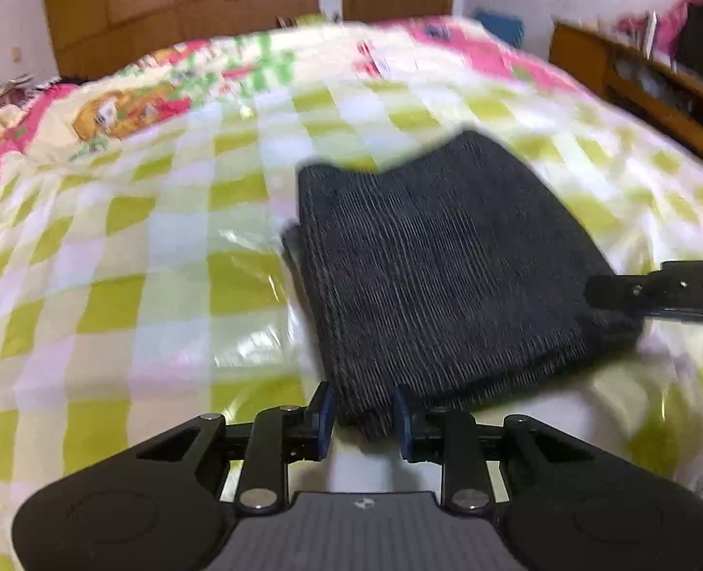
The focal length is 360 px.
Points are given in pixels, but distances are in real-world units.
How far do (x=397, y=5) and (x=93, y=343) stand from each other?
2974 millimetres

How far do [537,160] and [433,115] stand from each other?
154mm

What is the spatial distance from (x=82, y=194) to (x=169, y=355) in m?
0.27

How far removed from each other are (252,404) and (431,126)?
0.38 m

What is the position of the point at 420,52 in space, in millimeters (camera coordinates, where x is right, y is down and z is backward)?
(139, -496, -640)

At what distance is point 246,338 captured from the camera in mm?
215

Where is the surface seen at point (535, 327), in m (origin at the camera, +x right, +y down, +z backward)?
(0.101, 0.022, -0.178)

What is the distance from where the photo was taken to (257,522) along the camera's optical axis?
5.2cm

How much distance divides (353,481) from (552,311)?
0.14m

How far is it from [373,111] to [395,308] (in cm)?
34.4

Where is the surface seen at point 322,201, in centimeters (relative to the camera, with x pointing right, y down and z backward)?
(-1.9, -5.5, -23.3)

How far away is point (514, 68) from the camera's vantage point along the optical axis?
26.92 inches

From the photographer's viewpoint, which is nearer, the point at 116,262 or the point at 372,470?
the point at 372,470

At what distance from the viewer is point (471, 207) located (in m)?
0.24

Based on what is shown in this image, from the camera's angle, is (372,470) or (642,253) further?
(642,253)

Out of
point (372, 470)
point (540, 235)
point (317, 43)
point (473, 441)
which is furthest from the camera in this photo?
point (317, 43)

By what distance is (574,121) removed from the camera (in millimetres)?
445

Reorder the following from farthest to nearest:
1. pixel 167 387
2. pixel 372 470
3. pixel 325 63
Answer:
pixel 325 63 → pixel 167 387 → pixel 372 470

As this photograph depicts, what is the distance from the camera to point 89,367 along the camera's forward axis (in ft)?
0.63

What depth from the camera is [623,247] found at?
0.24 metres

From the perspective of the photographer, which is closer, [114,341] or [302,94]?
[114,341]

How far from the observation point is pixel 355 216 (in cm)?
22.9

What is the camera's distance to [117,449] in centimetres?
15.8
